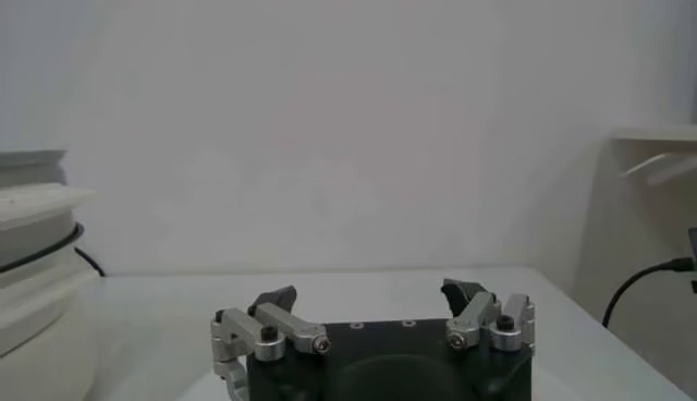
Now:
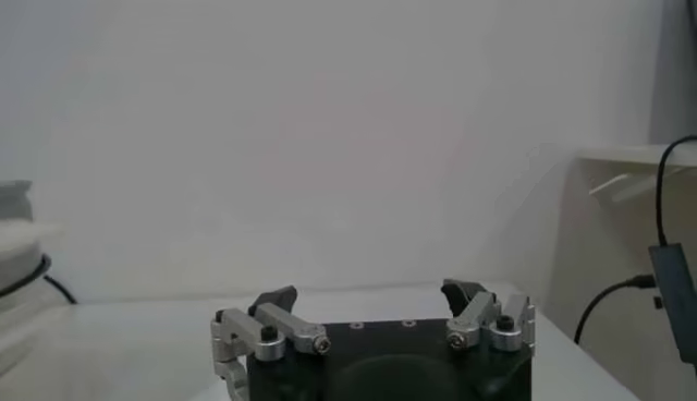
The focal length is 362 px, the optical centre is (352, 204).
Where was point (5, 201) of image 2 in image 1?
[39, 166]
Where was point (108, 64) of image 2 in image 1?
[133, 40]
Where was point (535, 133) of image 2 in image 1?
[566, 111]
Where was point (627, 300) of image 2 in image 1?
[661, 283]
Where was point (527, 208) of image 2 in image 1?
[555, 189]
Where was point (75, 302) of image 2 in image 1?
[104, 275]
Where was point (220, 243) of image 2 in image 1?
[242, 220]
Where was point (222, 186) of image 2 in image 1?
[244, 163]
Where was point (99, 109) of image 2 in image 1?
[125, 85]
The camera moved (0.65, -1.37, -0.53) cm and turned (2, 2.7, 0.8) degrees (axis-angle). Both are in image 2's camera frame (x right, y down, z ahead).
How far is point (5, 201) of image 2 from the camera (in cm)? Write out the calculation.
In image 1: (39, 166)
Lens distortion: small
With the camera's turn undone = (39, 166) rotated by (-2, -2.7, -0.8) degrees = (8, 182)
Parallax in y = 182 - 201 = -19 px
Pixels from centre = 182 - 204 = -22 px
Depth = (focal length * move down - pixels from centre * move ahead) / parallax = (362 * (-1.37) - (-22) * (-0.53)) / (-19) = (-495.94 - 11.66) / (-19) = -507.6 / (-19) = 26.7 cm
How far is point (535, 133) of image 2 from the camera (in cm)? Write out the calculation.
In image 1: (566, 111)
Lens distortion: small
With the camera's turn undone = (566, 111) rotated by (-2, -2.7, -0.8) degrees = (541, 124)
Parallax in y = 124 - 133 = -9 px, too small to triangulate
Depth by eye ~ 54.1 cm
